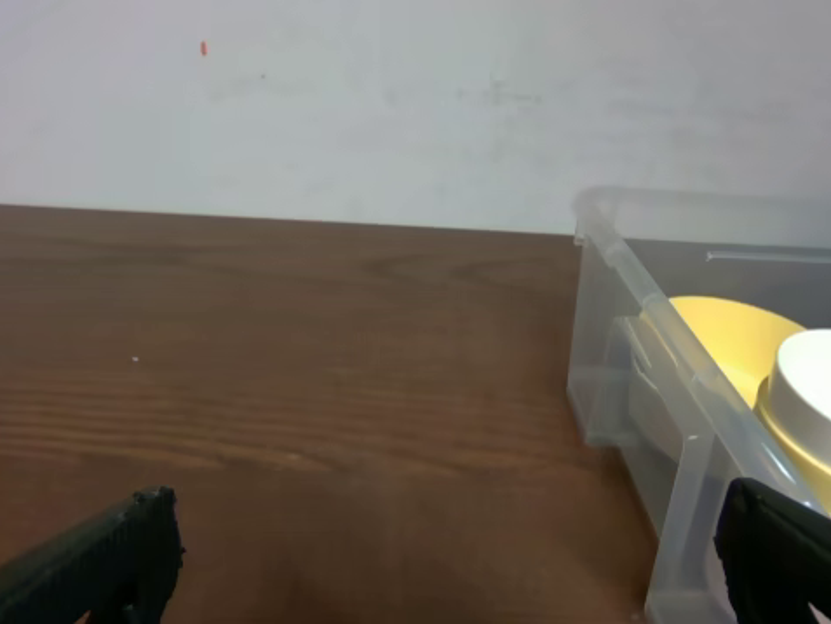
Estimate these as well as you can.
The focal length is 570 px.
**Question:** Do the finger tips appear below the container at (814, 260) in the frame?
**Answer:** yes

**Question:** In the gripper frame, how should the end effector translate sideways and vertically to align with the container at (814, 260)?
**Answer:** right: 25.4 cm, down: 6.4 cm

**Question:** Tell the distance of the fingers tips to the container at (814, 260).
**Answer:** 38.7 cm

